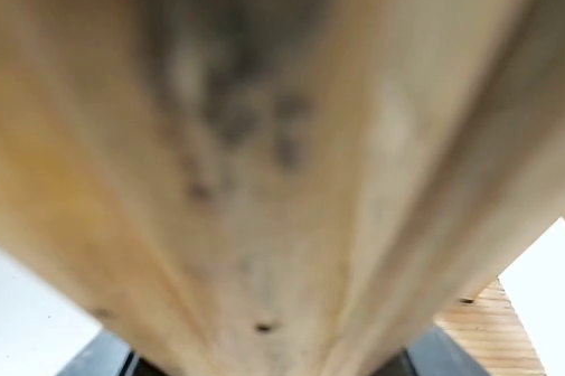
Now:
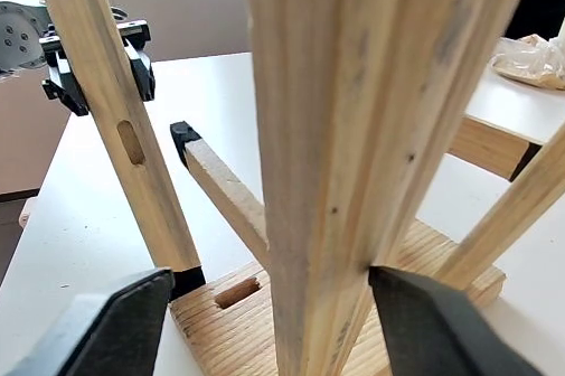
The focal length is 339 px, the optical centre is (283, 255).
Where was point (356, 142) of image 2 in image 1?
moved
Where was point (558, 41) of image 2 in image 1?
out of view
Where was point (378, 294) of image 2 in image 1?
on the gripper
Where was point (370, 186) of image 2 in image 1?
moved
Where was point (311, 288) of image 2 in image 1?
moved
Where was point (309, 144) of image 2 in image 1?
moved
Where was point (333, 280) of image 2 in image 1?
moved
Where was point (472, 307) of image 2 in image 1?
on the gripper
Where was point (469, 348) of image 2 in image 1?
on the gripper
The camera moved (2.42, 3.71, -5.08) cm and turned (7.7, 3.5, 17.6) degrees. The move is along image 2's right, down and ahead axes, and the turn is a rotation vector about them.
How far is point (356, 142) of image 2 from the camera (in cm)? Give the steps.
Same point in image 1: it moved, so can't triangulate
Depth by eye ≈ 6.6 cm
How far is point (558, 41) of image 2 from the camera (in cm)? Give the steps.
Same point in image 1: out of view, so can't triangulate
Depth by eye ≈ 60.2 cm
